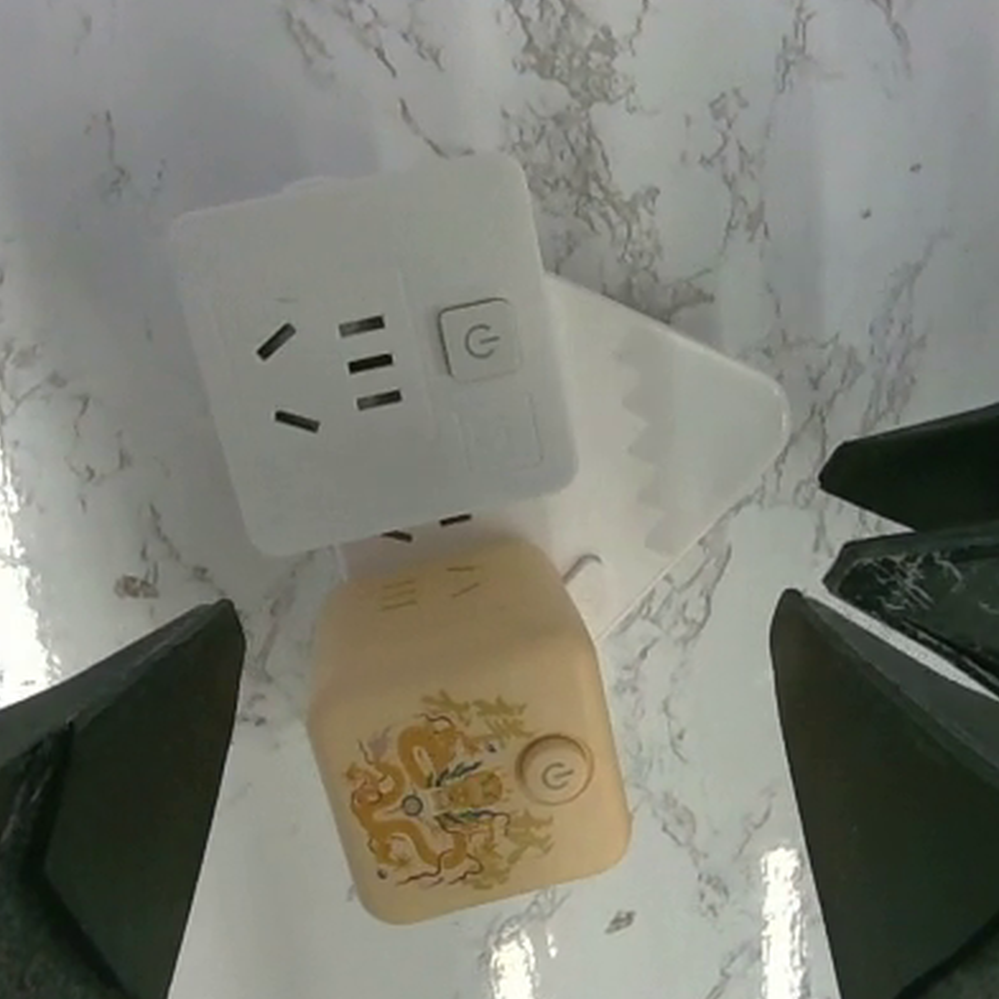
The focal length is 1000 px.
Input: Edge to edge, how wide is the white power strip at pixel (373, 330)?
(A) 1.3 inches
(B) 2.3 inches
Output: B
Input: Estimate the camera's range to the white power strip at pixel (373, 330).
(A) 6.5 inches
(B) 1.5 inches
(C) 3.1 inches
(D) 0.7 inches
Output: A
